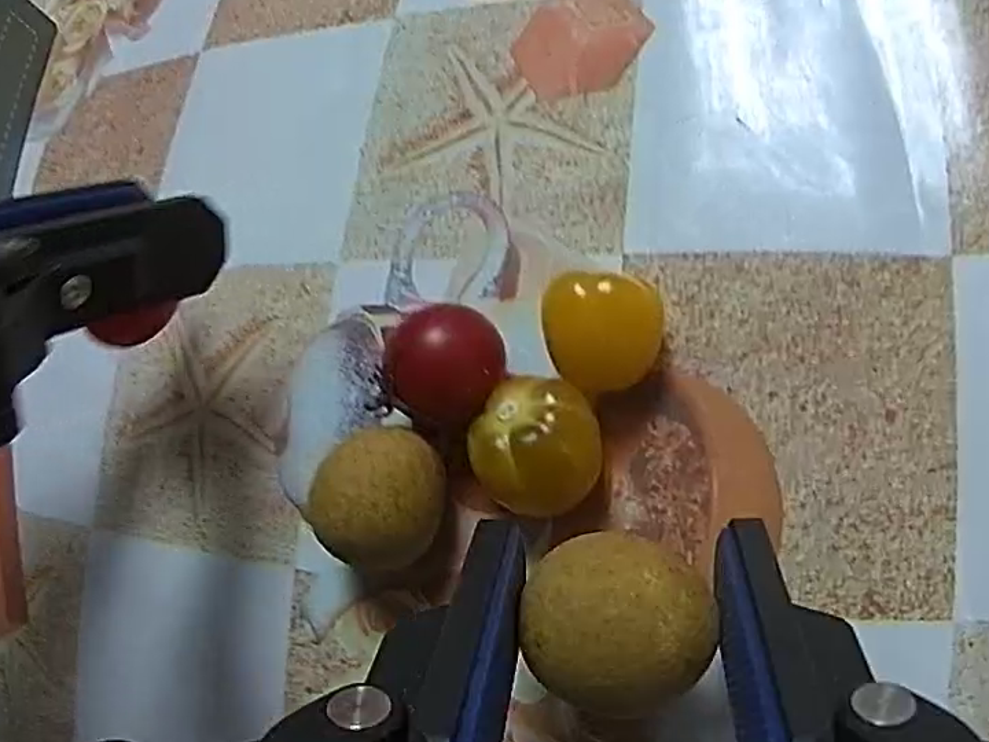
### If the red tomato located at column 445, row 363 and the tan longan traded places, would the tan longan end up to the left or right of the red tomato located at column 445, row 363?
Left

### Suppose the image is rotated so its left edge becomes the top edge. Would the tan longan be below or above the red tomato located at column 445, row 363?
Below

